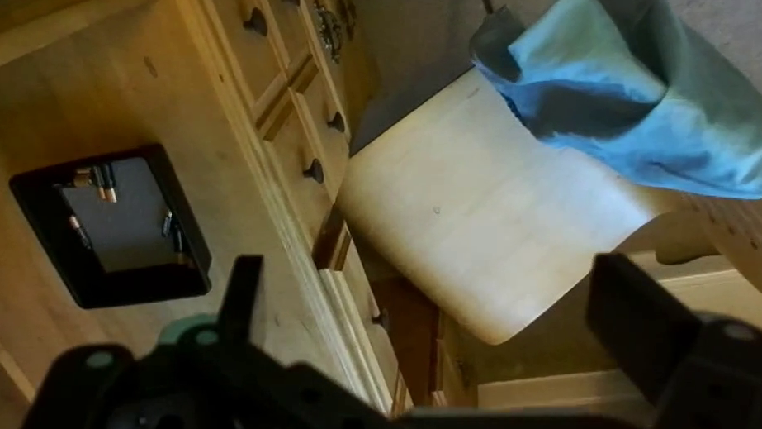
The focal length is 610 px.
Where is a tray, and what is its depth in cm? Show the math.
Location: (114, 292)
Edges: (94, 156), (130, 305)
Size in pixels = sqrt((130 - 94)**2 + (305 - 156)**2) = 153 px
Physical size ~ 17.1 cm
Depth = focal length * physical size / size in pixels = 610 * 17.1 / 153 = 68.2 cm
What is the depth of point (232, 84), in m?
0.586
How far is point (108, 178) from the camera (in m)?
0.655
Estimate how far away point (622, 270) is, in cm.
14.5
